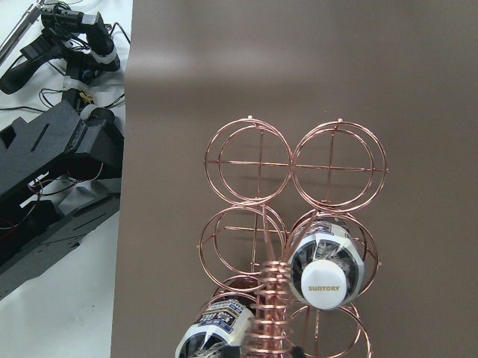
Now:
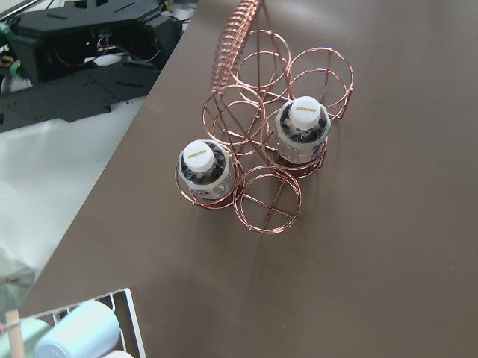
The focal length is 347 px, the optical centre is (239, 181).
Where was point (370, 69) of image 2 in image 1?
[358, 101]
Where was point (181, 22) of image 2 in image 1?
[110, 111]
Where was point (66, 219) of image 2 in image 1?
out of view
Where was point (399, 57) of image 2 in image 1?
[385, 74]
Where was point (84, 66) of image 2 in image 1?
[25, 217]
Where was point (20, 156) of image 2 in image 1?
[4, 334]
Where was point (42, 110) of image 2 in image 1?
[4, 290]
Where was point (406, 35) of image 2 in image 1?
[382, 44]
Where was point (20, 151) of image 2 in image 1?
[1, 329]
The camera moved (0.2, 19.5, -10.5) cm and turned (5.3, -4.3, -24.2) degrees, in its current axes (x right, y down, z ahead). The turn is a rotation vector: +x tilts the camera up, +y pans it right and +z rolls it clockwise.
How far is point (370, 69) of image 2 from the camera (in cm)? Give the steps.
Same point in image 1: (358, 101)
Lens distortion: small
With the camera's turn undone = (358, 101) rotated by (-5.3, 4.3, 24.2) degrees = (402, 193)
Parallax in y = 193 − 69 = 124 px
Pixels from centre = 193 − 181 = 12 px
Depth = (focal length × move down − pixels from centre × move ahead) ÷ parallax = (347 × 19.5 − 12 × (-10.5)) ÷ 124 = (6766.5 − (-126)) ÷ 124 = 6892.5 ÷ 124 = 55.6 cm
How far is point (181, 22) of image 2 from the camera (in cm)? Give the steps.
Same point in image 1: (110, 111)
Lens distortion: small
With the camera's turn undone = (110, 111) rotated by (-5.3, 4.3, 24.2) degrees = (172, 105)
Parallax in y = 105 − 22 = 83 px
Pixels from centre = 105 − 181 = -76 px
Depth = (focal length × move down − pixels from centre × move ahead) ÷ parallax = (347 × 19.5 − (-76) × (-10.5)) ÷ 83 = (6766.5 − 798) ÷ 83 = 5968.5 ÷ 83 = 71.9 cm
